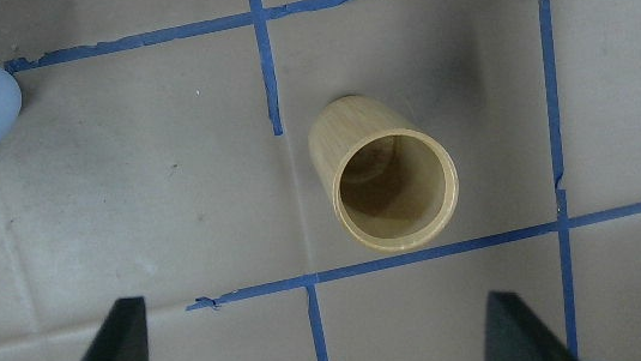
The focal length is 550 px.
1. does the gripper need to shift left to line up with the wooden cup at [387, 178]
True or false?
False
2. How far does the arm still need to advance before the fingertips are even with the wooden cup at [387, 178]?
Approx. 29.1 cm
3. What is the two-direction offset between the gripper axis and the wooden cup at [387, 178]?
8.1 cm right, 2.7 cm down
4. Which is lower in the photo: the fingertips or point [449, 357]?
Point [449, 357]
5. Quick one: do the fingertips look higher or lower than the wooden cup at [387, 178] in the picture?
Lower
